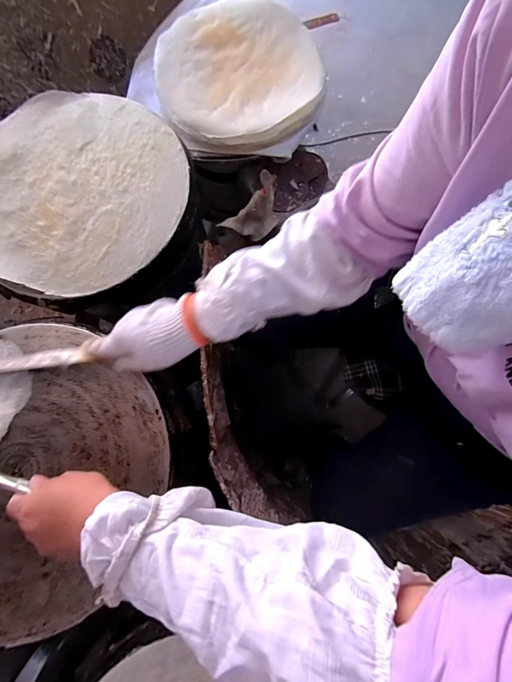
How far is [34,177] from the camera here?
1.687 ft

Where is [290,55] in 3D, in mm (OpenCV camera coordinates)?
(75, -636, 675)

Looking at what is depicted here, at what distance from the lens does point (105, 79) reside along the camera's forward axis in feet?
2.820

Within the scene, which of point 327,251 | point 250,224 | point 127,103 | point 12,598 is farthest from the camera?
point 250,224

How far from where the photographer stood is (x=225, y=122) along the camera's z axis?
65.3 centimetres

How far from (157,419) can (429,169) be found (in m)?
0.401

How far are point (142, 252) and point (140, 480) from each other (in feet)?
1.082

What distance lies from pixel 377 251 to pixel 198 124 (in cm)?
56.6

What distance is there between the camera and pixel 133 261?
493 mm

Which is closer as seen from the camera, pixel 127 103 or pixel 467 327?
pixel 467 327

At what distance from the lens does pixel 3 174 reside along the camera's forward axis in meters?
0.514

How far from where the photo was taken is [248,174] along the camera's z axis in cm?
78.8

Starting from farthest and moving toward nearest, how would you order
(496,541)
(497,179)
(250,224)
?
(496,541) → (250,224) → (497,179)

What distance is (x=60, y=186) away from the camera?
1.671 ft

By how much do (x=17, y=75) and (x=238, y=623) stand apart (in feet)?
3.771

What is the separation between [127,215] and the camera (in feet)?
1.645

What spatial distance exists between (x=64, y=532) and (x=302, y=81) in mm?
887

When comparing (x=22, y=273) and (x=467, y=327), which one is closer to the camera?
(x=467, y=327)

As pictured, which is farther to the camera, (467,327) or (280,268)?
(280,268)

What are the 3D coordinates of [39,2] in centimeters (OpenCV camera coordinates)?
(-50.7, -79.4, 68.5)

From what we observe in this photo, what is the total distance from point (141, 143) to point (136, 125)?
0.042 metres

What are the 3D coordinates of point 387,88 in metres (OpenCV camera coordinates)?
(0.539, -1.046, 1.273)

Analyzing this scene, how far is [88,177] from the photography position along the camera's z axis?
1.677 ft
